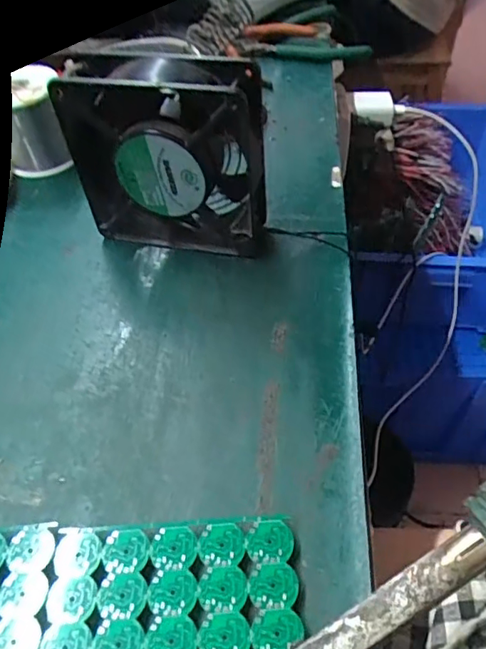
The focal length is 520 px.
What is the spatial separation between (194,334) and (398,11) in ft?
3.826

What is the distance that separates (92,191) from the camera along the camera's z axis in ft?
1.188

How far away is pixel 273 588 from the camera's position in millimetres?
223

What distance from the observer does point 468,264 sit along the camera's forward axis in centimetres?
81.9

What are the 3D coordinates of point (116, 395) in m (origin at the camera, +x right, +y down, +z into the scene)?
(-0.073, 0.041, 0.299)

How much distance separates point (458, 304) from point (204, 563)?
75.3 cm

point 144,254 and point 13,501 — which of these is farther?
point 144,254

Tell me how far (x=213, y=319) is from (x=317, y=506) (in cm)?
13.6

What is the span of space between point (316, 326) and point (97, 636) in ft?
0.657

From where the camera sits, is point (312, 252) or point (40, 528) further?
point (312, 252)

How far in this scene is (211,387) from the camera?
0.301 metres

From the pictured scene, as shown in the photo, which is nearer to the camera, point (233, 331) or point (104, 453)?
point (104, 453)

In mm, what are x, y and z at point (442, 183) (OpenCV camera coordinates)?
(392, -277, 1022)

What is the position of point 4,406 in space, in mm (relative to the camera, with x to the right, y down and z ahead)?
(-135, 46, 294)

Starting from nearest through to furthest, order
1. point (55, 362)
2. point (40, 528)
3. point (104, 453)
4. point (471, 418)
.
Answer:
point (40, 528)
point (104, 453)
point (55, 362)
point (471, 418)

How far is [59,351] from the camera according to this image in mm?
318

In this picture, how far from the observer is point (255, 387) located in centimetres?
29.9

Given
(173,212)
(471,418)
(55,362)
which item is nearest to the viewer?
(55,362)

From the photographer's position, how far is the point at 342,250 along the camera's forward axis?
14.29 inches

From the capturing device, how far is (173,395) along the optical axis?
29.7 centimetres

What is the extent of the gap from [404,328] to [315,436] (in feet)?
2.225

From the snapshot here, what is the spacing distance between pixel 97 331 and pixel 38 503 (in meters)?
0.110

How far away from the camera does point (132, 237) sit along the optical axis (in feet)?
1.260
